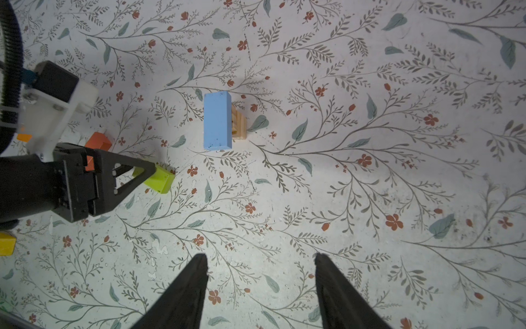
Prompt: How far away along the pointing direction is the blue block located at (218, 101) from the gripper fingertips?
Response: About 6 in

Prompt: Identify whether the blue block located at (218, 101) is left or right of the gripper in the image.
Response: Left

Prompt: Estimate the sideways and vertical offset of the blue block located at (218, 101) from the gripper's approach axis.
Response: Left by 2 in, up by 2 in

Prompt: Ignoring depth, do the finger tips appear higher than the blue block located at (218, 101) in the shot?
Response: No

